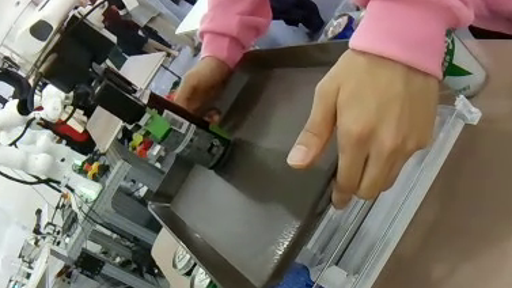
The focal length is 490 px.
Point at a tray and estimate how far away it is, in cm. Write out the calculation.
Location: (247, 215)
Edges: (199, 264), (346, 43)
Apparent size = √((346 − 199)² + (264 − 43)²) = 265 px
Actual size ≈ 31.5 cm
Depth = focal length × actual size ÷ apparent size = 490 × 31.5 ÷ 265 = 58.2 cm
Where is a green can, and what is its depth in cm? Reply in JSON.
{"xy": [201, 285], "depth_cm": 58.8}
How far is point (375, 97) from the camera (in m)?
0.392
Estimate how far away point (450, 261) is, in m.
0.505
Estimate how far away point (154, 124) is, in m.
0.570
